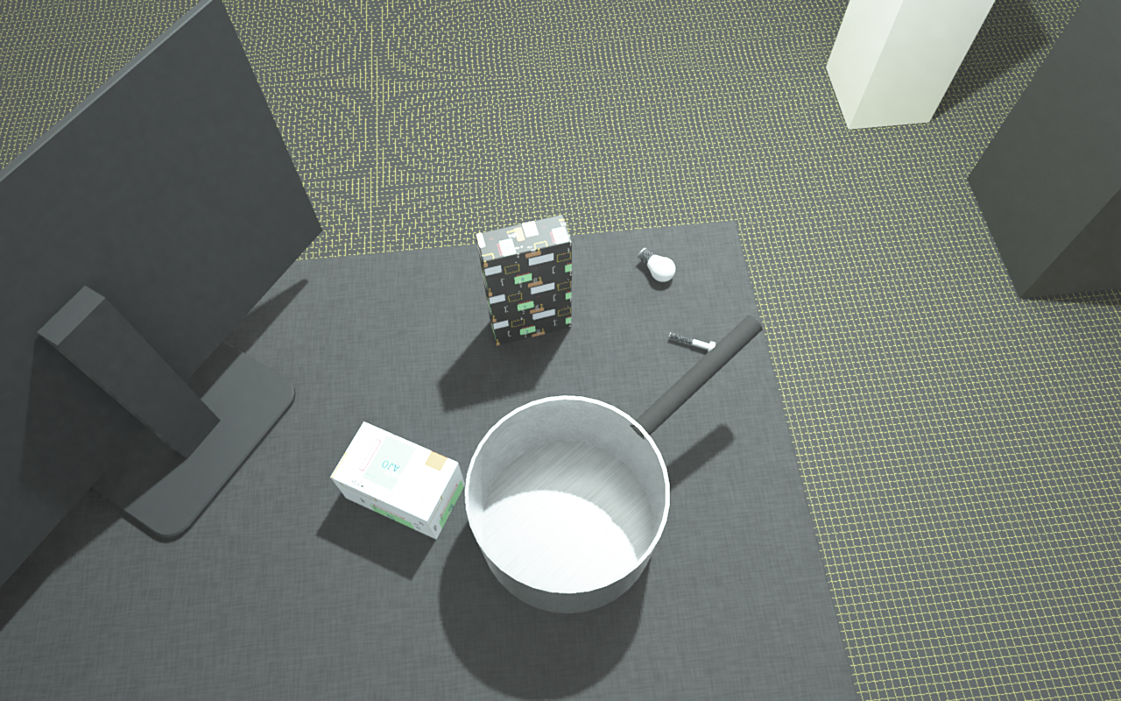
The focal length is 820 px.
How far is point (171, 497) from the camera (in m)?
0.911
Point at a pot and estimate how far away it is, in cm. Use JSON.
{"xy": [578, 492], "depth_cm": 91.7}
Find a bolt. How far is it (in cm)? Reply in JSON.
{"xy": [693, 342], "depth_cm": 99.7}
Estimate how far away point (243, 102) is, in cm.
79.1
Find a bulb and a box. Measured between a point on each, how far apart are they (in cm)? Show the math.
Bulb: pixel (658, 265), depth ≈ 102.9 cm
Box: pixel (399, 479), depth ≈ 85.5 cm
Difference in the image plane ≈ 37.7 cm
Depth difference = 102.9 − 85.5 = 17.4 cm
Straight-line distance = √(difference in the image plane² + depth difference²) = √(37.7² + 17.4²) = 41.5 cm
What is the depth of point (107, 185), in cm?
69.6
